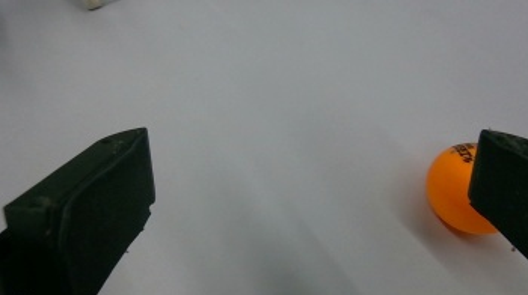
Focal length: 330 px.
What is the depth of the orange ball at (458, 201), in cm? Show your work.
Real span ≈ 3.7 cm
Opposite edges: (446, 149), (466, 232)
Span in pixels = √((466 − 446)² + (232 − 149)²) = 85 px
Distance = focal length × real span / span in pixels = 330 × 3.7 / 85 = 14.4 cm
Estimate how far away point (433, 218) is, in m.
0.159
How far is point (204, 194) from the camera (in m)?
0.168
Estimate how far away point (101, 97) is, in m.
0.208
